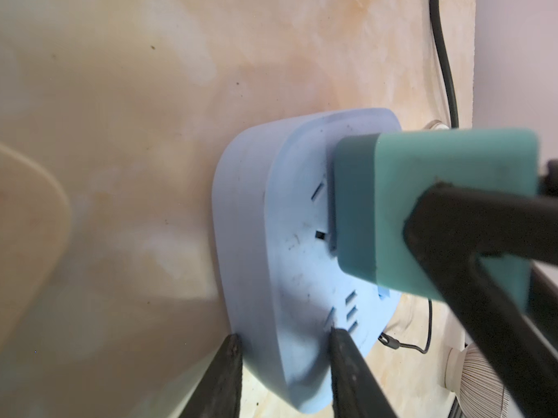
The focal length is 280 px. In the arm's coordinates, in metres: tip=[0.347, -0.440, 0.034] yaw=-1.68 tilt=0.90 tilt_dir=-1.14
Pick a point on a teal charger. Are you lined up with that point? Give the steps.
Teal charger: pixel (389, 165)
Going straight down, the gripper lands at: (281, 350)
Error right in the image ~ 0.004 m
Error up in the image ~ 0.059 m
Image right, in the arm's axes = (cos(yaw), sin(yaw)) = (cos(-1.68), sin(-1.68)) = (-0.109, -0.994)
Image up, in the arm's axes = (-sin(yaw), cos(yaw)) = (0.994, -0.109)
Move = error right * image right + error up * image up = 0.004 * (-0.109, -0.994) + 0.059 * (0.994, -0.109) = (0.058, -0.010) m
Goal = tip + move = (0.347, -0.440) + (0.058, -0.010) = (0.405, -0.450) m
Distance to move = sqrt(0.058**2 + (-0.010)**2) = 0.059 m
Lined up (within 0.02 m)? 0.059 >= 0.02, so no
